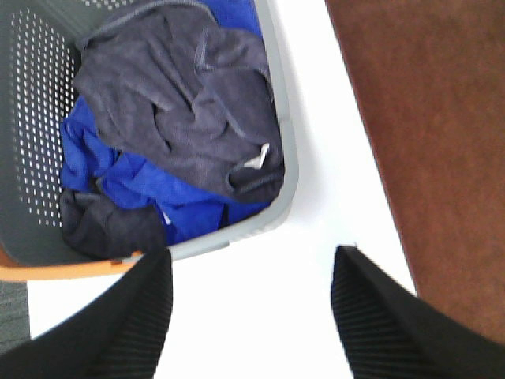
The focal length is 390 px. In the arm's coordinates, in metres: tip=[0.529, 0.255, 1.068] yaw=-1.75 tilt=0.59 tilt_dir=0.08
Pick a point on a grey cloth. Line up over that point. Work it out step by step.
Grey cloth: pixel (174, 84)
Spot straight below the gripper: (293, 259)
Offset right in the picture ~ -0.122 m
Offset up in the picture ~ 0.182 m
Picture right, in the arm's axes = (cos(yaw), sin(yaw)) = (cos(-1.75), sin(-1.75)) = (-0.178, -0.984)
Picture up, in the arm's axes = (-sin(yaw), cos(yaw)) = (0.984, -0.178)
Move = offset right * picture right + offset up * picture up = -0.122 * (-0.178, -0.984) + 0.182 * (0.984, -0.178) = (0.201, 0.088) m
New position = tip + move = (0.529, 0.255) + (0.201, 0.088) = (0.730, 0.343) m
Length of the move = sqrt(0.201**2 + 0.088**2) = 0.219 m
Lined up before moving (within 0.02 m)? 0.219 >= 0.02, so no
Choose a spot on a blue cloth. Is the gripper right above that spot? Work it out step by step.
Blue cloth: pixel (134, 183)
Spot straight below the gripper: (293, 259)
Offset right in the picture ~ -0.166 m
Offset up in the picture ~ 0.078 m
Picture right, in the arm's axes = (cos(yaw), sin(yaw)) = (cos(-1.75), sin(-1.75)) = (-0.178, -0.984)
Picture up, in the arm's axes = (-sin(yaw), cos(yaw)) = (0.984, -0.178)
Move = offset right * picture right + offset up * picture up = -0.166 * (-0.178, -0.984) + 0.078 * (0.984, -0.178) = (0.106, 0.149) m
New position = tip + move = (0.529, 0.255) + (0.106, 0.149) = (0.635, 0.404) m
Length of the move = sqrt(0.106**2 + 0.149**2) = 0.183 m
Lined up (within 0.02 m)? 0.183 >= 0.02, so no
